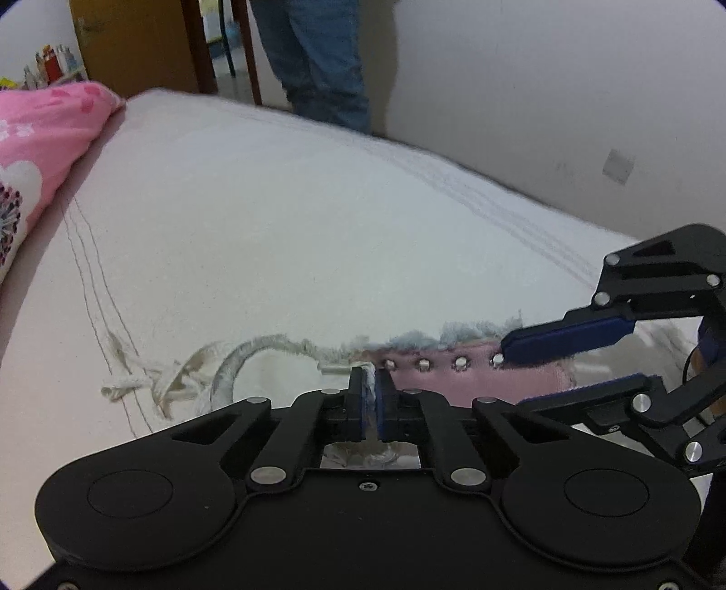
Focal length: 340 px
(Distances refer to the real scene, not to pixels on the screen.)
Operator: how far is it the spot at pixel <256, 442> to the spot at pixel <173, 76>
Robot: about 2556 mm
Operator: Give the depth of the spot at pixel <173, 76> relative to the camera.
Robot: about 1656 mm
Operator: From where the camera sits, does the spot at pixel <571, 470> lie nearer than the spot at pixel <531, 347>?
Robot: yes
Operator: how far away is the spot at pixel <474, 430> from the camera in this shot
Robot: about 87 mm
Operator: What distance is the spot at pixel <256, 442> from the camera at?
Robot: about 77 mm
Operator: Which one's further back, the spot at pixel <516, 79> or the spot at pixel <325, 10>?
Robot: the spot at pixel <516, 79>
